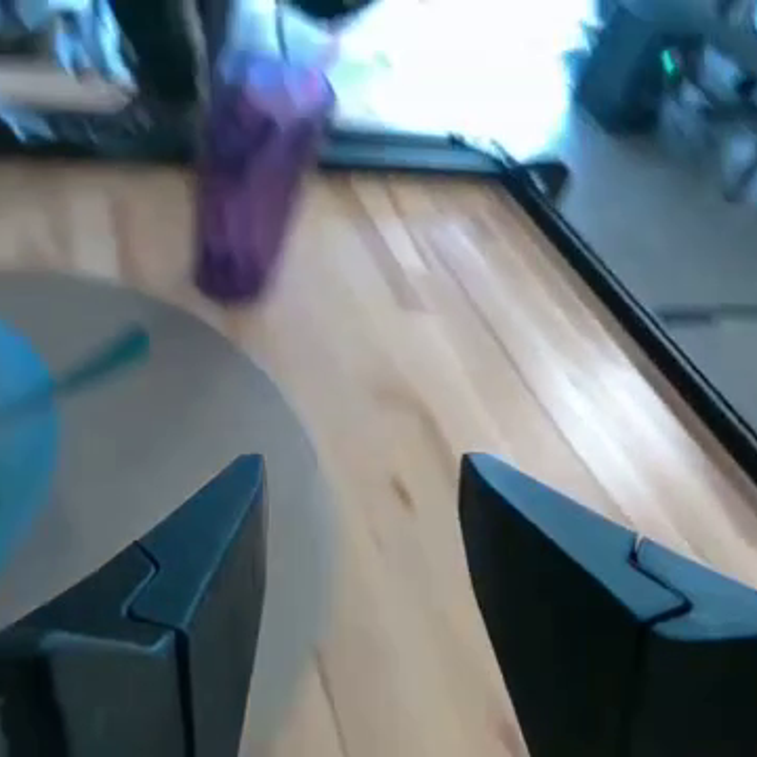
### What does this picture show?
A blurry view past two dark gripper fingers of a light wooden tabletop, with a large grey round surface, a blue item and a teal-handled object on the left, and a purple object near the far edge.

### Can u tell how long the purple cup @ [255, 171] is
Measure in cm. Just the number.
17.3

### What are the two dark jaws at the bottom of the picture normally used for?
Gripping and picking up objects.

